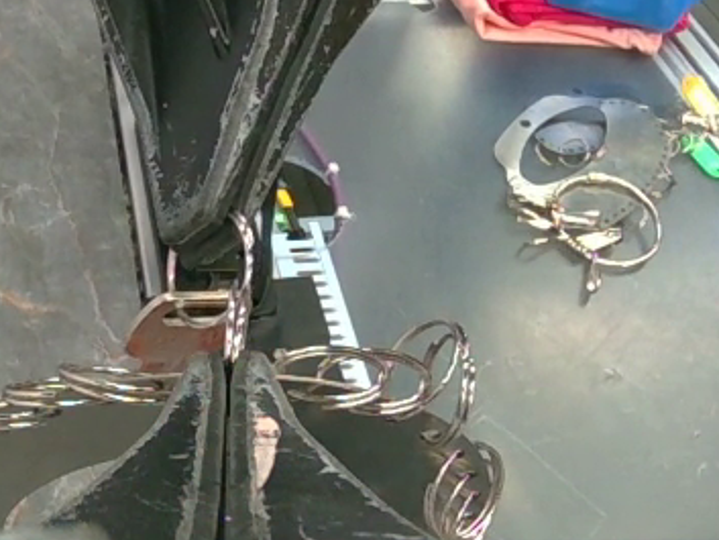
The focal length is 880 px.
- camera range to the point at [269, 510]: 8.3 cm
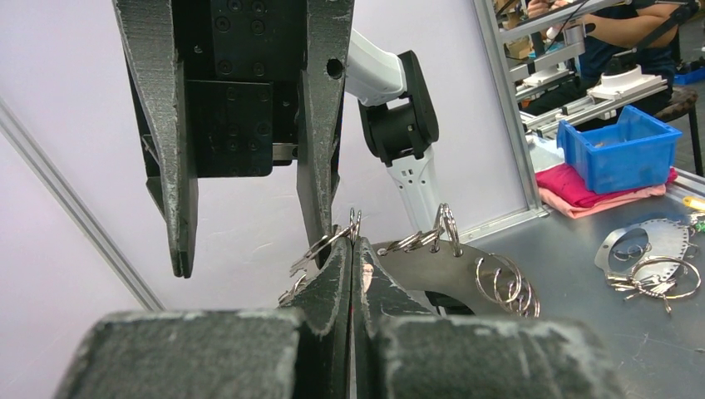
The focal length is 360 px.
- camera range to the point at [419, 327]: 3.3 cm
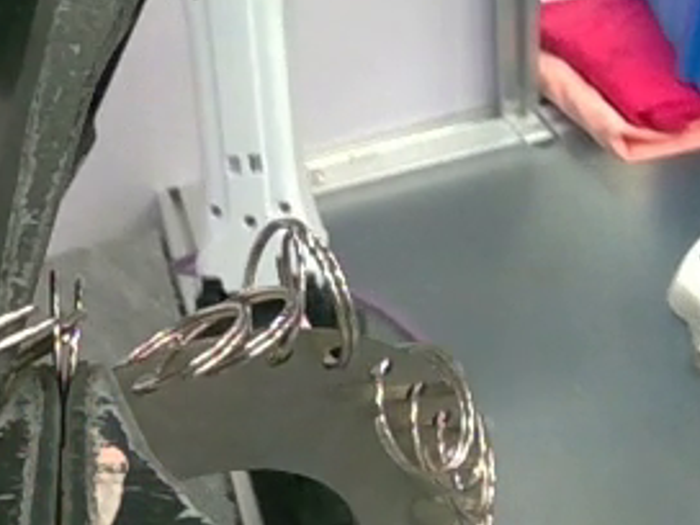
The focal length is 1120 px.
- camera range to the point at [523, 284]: 78.8 cm
